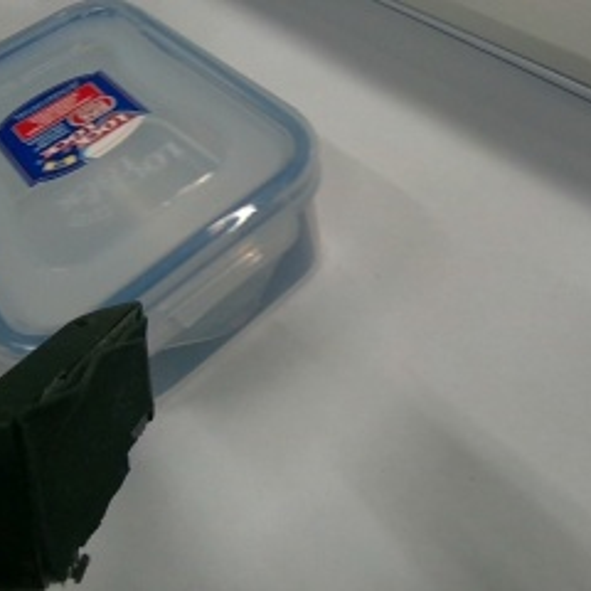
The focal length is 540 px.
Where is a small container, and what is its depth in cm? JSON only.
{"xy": [75, 126], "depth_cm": 15.1}
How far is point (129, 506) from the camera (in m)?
0.142
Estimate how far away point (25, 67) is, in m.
0.167
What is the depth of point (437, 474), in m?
0.137
